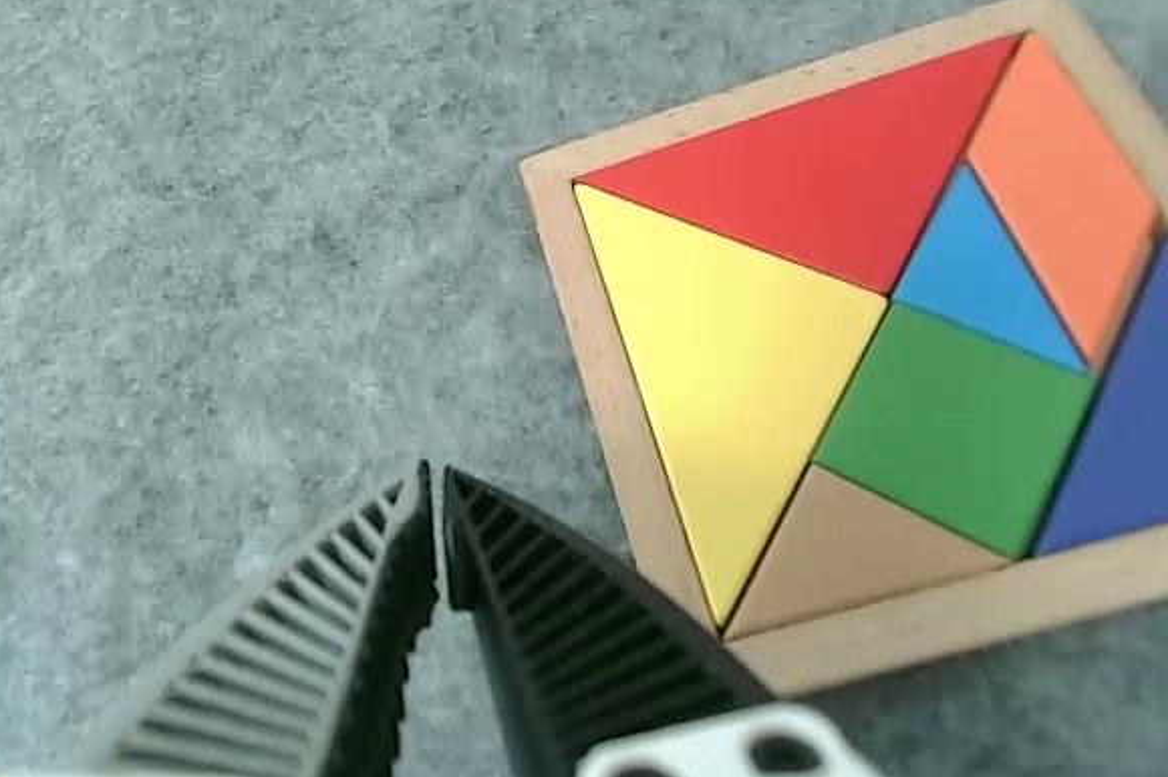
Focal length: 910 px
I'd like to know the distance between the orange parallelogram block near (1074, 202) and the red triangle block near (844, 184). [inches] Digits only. 1.6
